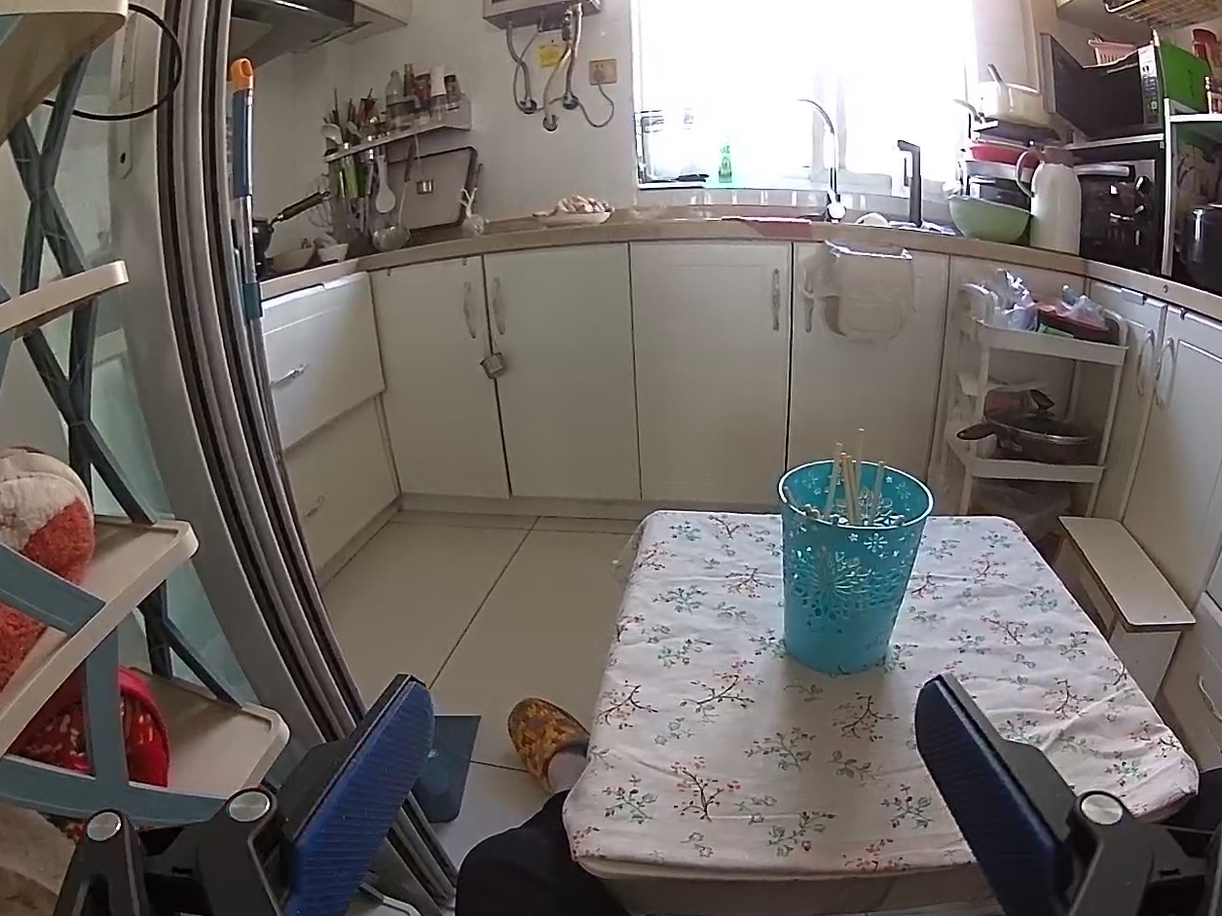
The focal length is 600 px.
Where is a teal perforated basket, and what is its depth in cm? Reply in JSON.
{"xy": [853, 567], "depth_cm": 44.9}
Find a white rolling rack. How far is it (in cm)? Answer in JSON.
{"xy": [1026, 406], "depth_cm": 120.3}
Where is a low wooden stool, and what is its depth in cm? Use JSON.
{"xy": [1129, 586], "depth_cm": 84.2}
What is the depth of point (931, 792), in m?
0.381
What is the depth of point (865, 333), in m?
1.189
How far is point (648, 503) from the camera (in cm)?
159.1
